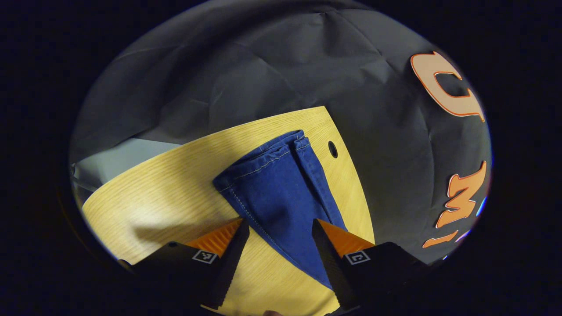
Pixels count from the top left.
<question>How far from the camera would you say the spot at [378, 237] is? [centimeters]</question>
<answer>Approx. 43.1 centimeters</answer>
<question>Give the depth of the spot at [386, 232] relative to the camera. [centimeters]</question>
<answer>Approx. 39.3 centimeters</answer>
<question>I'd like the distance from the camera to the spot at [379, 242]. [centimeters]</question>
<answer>Approx. 42.6 centimeters</answer>
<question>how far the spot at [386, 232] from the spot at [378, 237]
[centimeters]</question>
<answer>Approx. 6.1 centimeters</answer>
